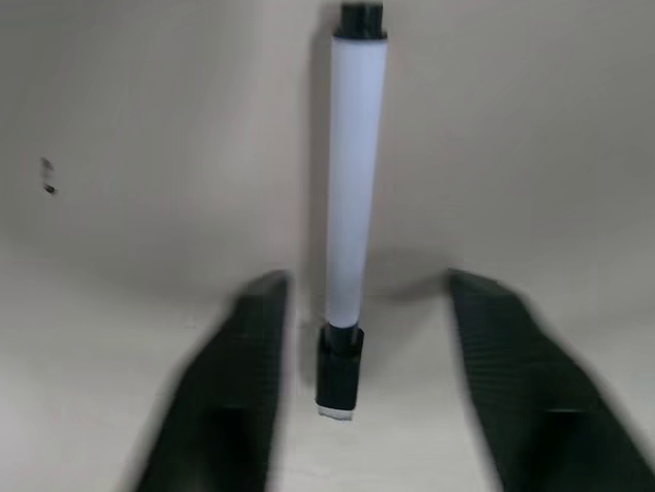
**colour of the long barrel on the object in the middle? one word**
White

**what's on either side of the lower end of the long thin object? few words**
the two gripper fingers

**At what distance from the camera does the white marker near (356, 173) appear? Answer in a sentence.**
Seen from the camera, the white marker near (356, 173) lies at a depth of 8.2 cm.

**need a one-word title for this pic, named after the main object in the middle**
Marker

